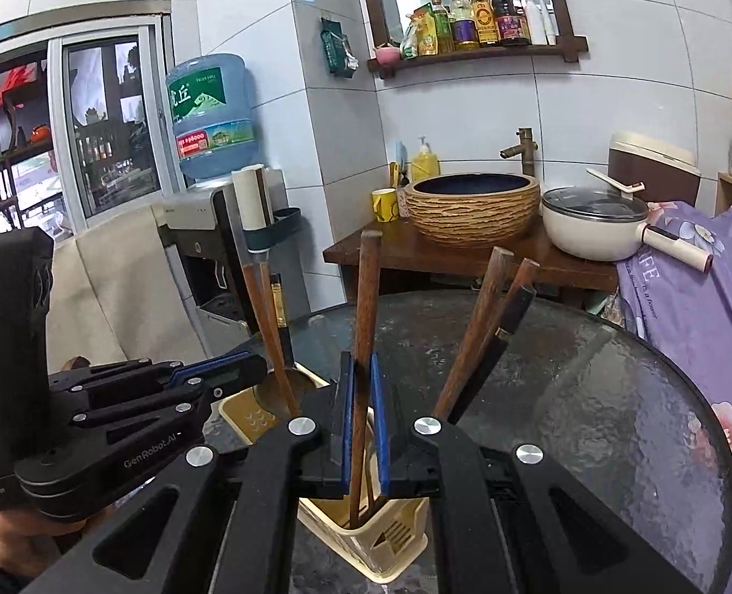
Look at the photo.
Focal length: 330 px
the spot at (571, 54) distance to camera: 65 cm.
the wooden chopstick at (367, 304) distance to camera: 12 cm.
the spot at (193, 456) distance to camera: 6 cm.
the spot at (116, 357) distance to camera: 87 cm.
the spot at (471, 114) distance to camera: 96 cm.
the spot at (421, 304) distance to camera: 61 cm.
